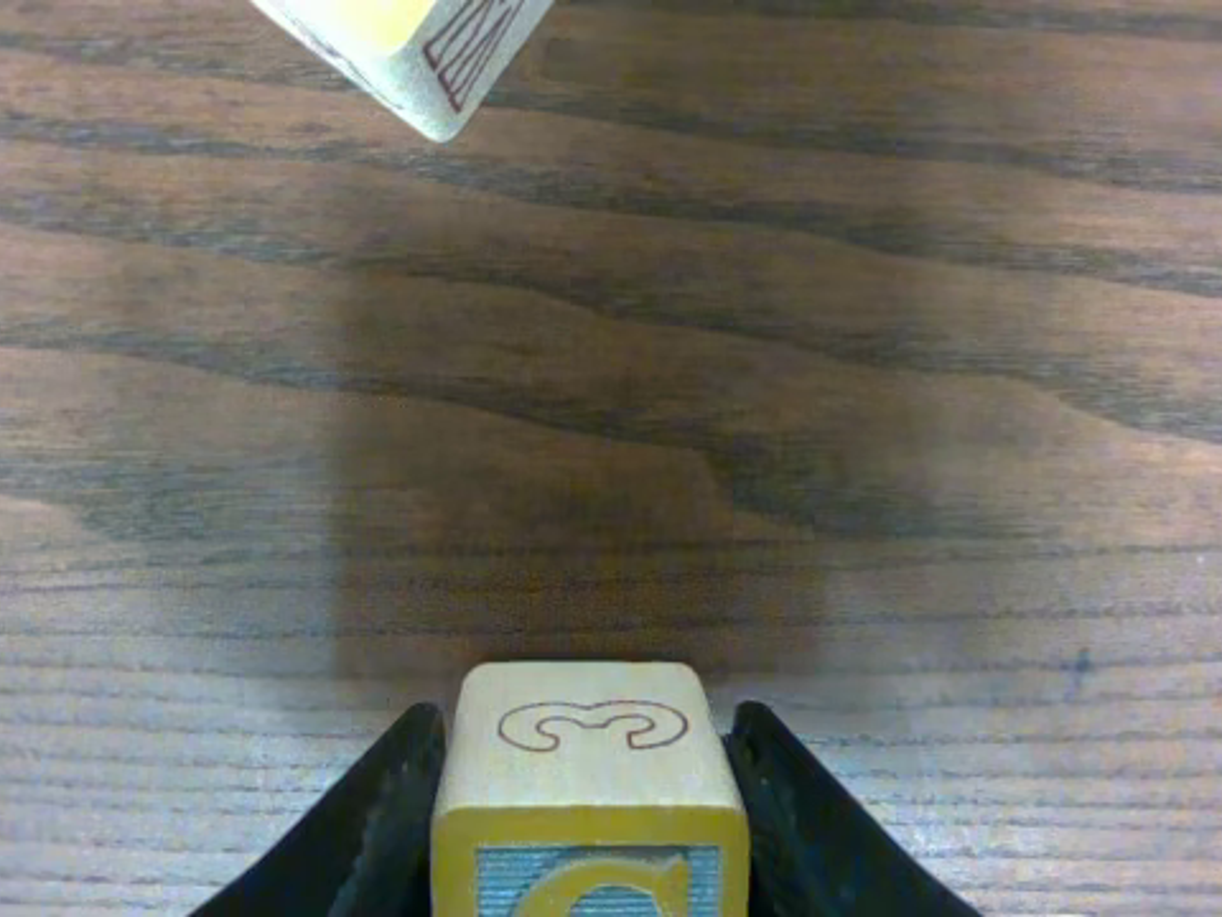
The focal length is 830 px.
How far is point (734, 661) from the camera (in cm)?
10.6
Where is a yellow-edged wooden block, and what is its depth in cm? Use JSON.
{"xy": [589, 816], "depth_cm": 7.2}
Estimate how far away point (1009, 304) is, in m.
0.101
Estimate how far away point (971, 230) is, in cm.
10.0
